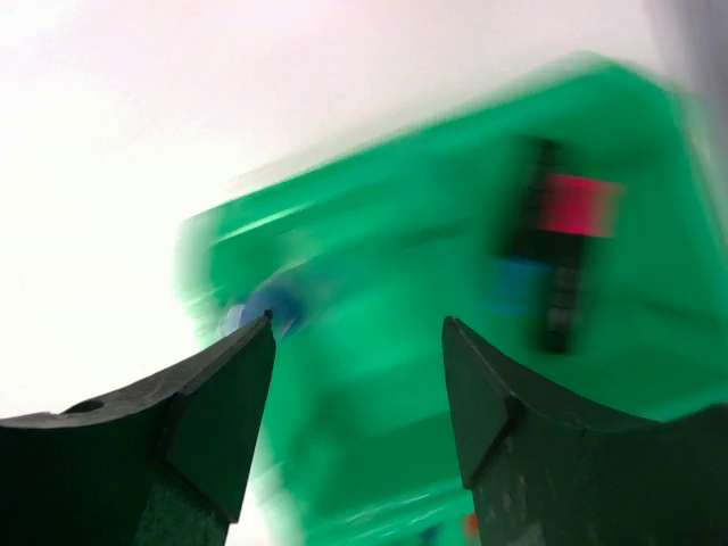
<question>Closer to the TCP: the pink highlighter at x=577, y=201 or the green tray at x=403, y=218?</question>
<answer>Weighing the pink highlighter at x=577, y=201 against the green tray at x=403, y=218, the one closer to the hand is the green tray.</answer>
